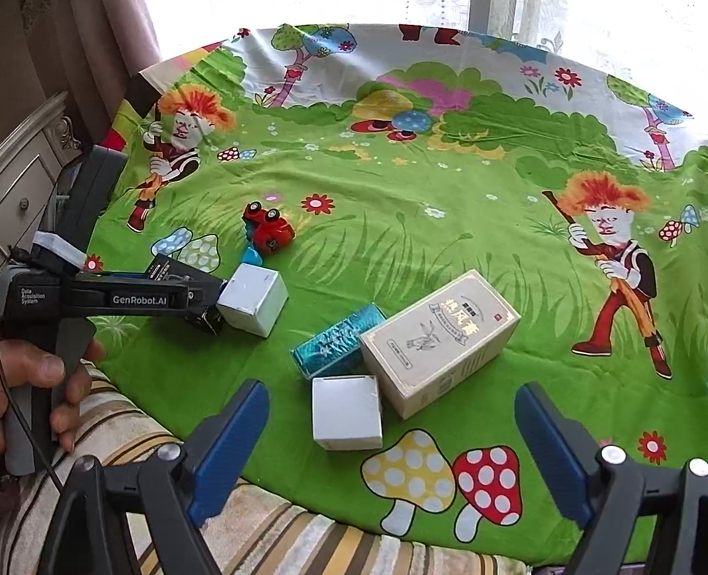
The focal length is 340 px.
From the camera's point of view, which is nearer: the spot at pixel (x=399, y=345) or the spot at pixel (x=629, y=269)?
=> spot at pixel (x=399, y=345)
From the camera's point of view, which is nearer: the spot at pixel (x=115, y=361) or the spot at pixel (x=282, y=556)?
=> spot at pixel (x=282, y=556)
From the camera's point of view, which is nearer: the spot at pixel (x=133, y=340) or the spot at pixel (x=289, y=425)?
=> spot at pixel (x=289, y=425)
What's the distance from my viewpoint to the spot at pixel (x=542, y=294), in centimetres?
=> 27.0
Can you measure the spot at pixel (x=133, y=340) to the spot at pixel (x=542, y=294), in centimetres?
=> 38.8
